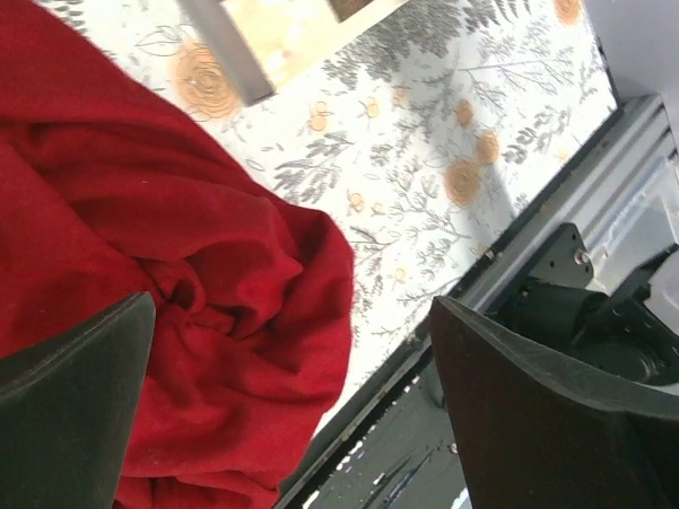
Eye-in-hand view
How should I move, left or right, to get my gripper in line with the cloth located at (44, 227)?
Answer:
left
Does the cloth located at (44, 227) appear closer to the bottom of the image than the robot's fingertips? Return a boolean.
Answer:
false
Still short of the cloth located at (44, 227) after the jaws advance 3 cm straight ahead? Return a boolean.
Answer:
true
